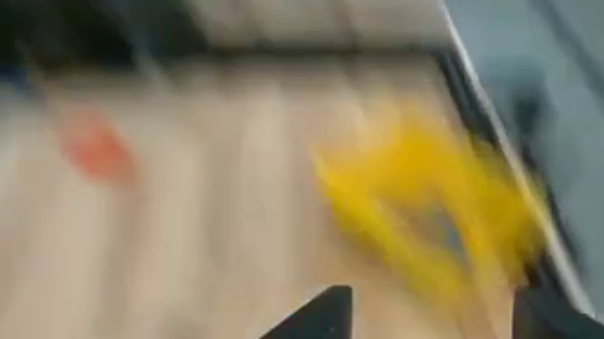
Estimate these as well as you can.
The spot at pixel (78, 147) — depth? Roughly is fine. approx. 56cm
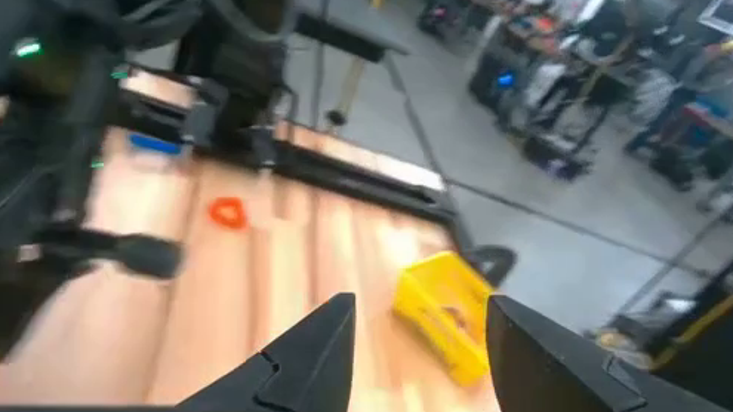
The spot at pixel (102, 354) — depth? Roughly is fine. approx. 38cm
